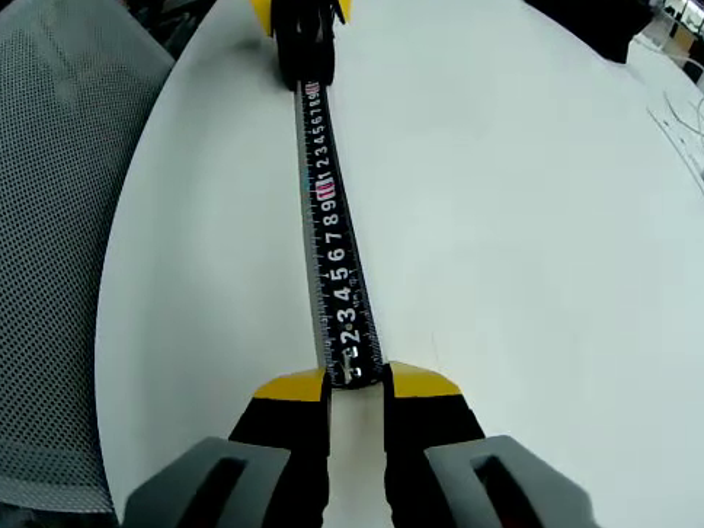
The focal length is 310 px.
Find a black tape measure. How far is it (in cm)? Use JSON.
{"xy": [344, 320], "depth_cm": 13.2}
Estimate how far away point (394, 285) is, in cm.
15.0
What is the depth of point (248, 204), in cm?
17.9
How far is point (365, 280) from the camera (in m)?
0.152
